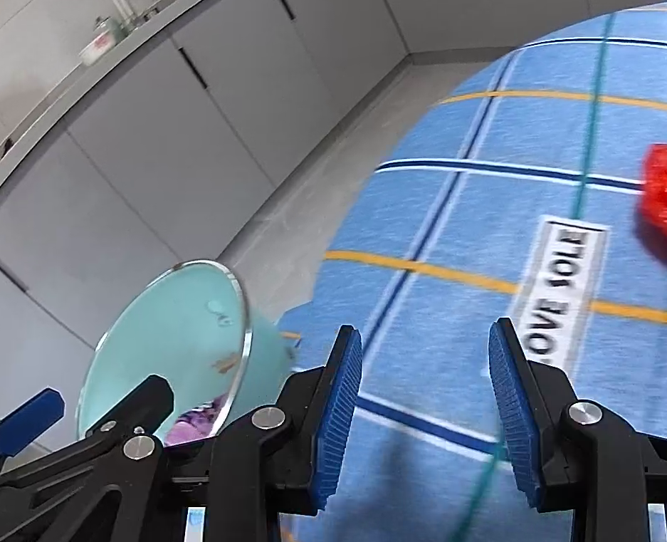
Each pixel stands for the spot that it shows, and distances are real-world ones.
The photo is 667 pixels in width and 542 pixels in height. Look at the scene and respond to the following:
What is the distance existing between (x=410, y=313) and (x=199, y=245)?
4.010ft

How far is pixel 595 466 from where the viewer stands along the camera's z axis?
5.8 cm

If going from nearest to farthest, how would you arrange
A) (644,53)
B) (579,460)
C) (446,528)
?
(579,460)
(446,528)
(644,53)

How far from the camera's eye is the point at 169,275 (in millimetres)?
402

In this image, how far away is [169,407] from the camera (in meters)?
0.180

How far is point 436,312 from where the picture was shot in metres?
0.209

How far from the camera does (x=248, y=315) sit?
30.7 cm

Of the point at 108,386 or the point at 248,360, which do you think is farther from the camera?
the point at 108,386

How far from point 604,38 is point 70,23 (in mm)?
1752

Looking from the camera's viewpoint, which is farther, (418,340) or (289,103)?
(289,103)

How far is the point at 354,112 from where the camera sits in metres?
1.630

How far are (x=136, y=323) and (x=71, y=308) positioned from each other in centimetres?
88.0

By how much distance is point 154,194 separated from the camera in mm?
1192

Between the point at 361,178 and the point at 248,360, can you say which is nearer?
the point at 248,360

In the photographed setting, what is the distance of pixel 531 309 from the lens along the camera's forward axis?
188 millimetres

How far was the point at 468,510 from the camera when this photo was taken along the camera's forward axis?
0.143 m

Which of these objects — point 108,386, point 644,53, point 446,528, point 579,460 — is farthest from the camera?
point 108,386

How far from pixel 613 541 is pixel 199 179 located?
1.349m

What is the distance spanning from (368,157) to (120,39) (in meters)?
1.009

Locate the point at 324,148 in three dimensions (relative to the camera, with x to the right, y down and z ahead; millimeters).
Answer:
(-39, -447, 1580)

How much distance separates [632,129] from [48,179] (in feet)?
3.986

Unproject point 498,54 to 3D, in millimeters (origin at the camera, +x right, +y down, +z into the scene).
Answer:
(600, -815, 1425)

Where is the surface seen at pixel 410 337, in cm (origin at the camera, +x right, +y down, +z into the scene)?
(3.6, 3.2, 20.7)
